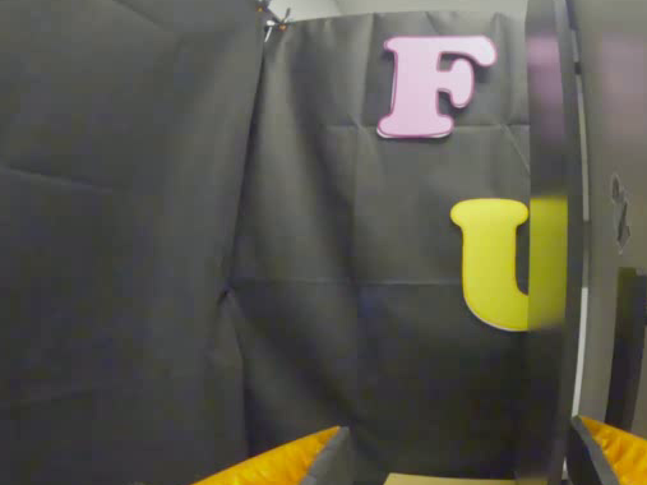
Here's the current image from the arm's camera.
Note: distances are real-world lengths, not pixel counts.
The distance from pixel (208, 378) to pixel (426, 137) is 33.3 inches.
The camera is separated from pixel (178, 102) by 33.6 inches.
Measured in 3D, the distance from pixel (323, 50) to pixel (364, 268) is 28.3 inches.
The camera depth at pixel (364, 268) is 38.3 inches.
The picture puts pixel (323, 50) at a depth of 42.6 inches.
